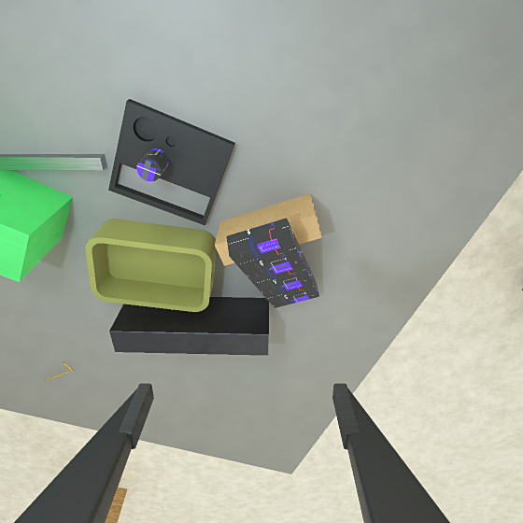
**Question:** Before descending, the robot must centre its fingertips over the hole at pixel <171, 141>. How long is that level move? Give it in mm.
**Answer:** 118

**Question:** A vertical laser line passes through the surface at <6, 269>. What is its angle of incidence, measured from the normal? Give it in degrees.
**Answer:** 0

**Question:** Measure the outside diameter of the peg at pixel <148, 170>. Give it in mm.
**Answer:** 30

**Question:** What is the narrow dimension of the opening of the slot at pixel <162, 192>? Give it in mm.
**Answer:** 37

